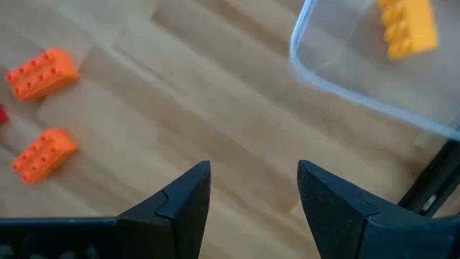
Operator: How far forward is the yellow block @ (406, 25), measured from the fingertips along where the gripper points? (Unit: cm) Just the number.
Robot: 12.1
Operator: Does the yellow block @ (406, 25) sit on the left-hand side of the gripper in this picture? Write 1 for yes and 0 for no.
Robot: 0
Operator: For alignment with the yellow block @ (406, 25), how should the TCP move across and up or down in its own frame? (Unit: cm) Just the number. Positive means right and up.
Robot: [13.7, 7.0]
